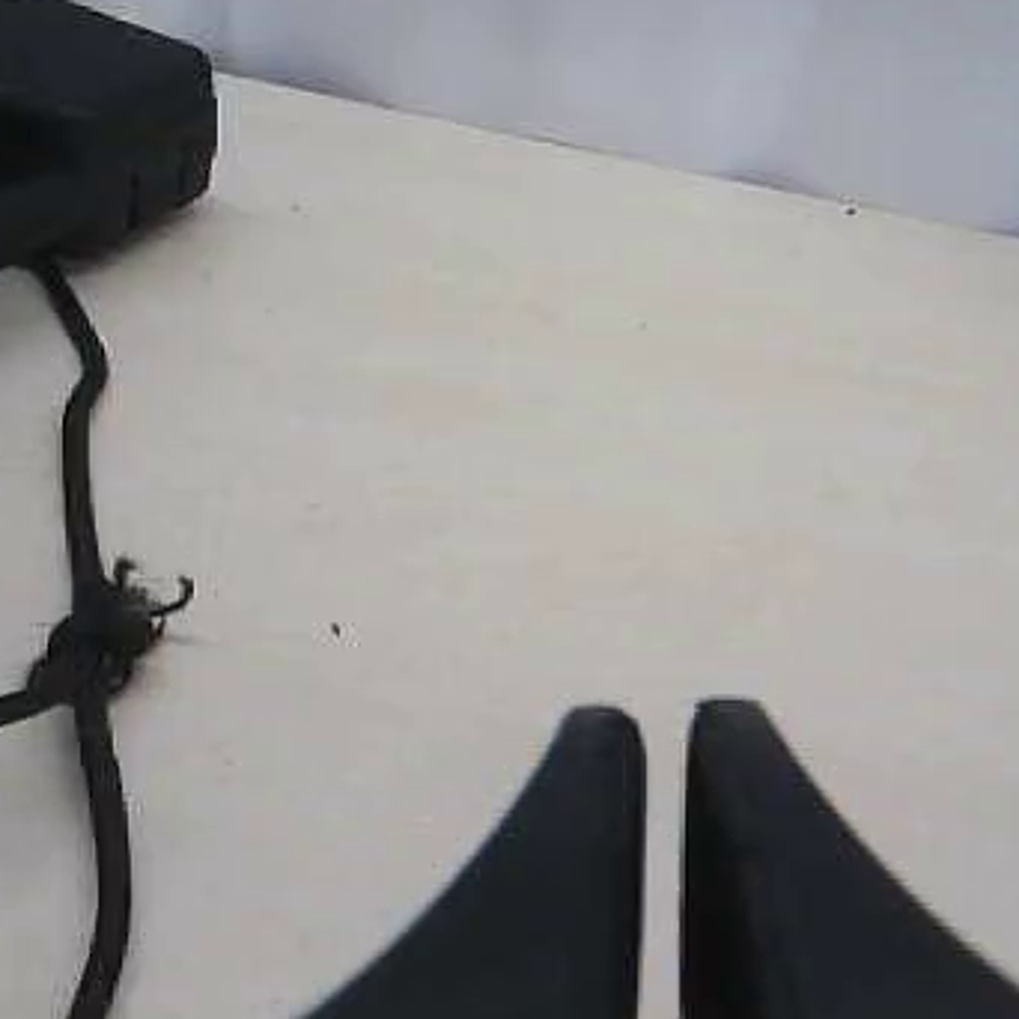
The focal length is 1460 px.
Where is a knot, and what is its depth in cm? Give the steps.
Position in the image: (117, 624)
Opposite edges: (74, 605), (140, 656)
Span in pixels = √((140 − 74)² + (656 − 605)²) = 83 px
Real span ≈ 2.2 cm
Depth = focal length × real span / span in pixels = 1460 × 2.2 / 83 = 38.7 cm
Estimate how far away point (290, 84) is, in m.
0.696
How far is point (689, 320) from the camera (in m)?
0.593
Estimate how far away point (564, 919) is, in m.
0.082
